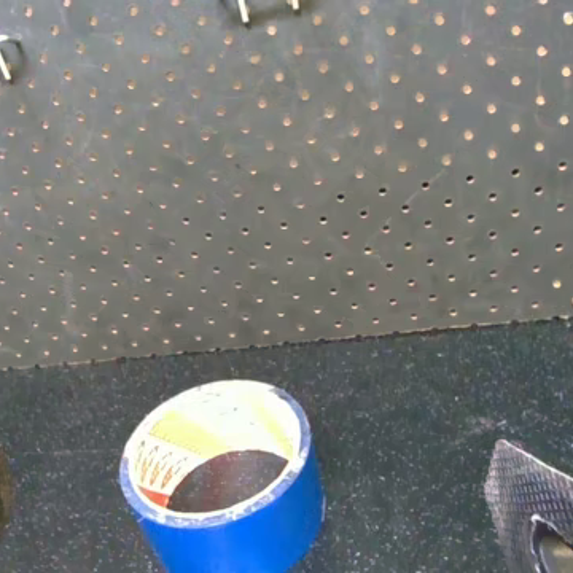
L/R of the pegboard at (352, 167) w.r.t. gripper ... right
left or right from the jaws to the tape roll ... left
the pegboard offset from the fingertips along pointing direction (centimetres) ... 24.4
gripper approach offset of the tape roll (centimetres) ... 12.5
